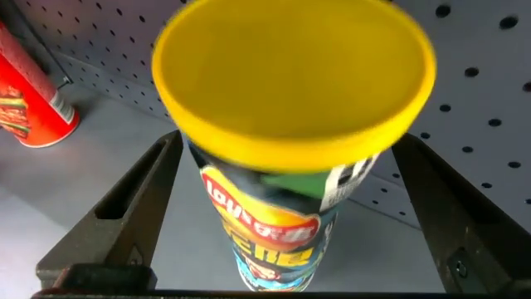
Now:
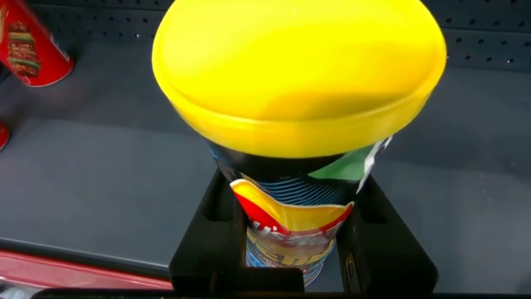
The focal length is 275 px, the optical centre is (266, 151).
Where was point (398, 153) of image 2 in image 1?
out of view
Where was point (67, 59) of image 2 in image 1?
[69, 121]
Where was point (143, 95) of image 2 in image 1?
hidden
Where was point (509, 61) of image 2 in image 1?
out of view
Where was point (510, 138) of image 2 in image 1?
out of view
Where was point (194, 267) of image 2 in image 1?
on the gripper
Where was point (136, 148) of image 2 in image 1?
hidden
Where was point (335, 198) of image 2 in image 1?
on the gripper
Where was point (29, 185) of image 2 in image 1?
out of view
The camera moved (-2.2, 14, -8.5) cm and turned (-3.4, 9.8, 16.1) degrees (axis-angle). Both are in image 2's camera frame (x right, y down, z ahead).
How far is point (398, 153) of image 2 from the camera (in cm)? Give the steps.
In image 1: out of view, so can't triangulate
Depth: about 28.5 cm
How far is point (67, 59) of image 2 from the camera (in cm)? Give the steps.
In image 1: (69, 121)
Lens distortion: small
Without the rotation = (69, 121) rotated by (3.4, -9.8, -16.1) degrees = (-16, 171)
Disparity in y = 171 - 59 = 112 px
Pixels from centre = 171 - 151 = 20 px
Depth = (focal length * move down - pixels from centre * move ahead) / disparity = (275 * 14 - 20 * (-8.5)) / 112 = (3850 - (-170)) / 112 = 4020 / 112 = 35.9 cm
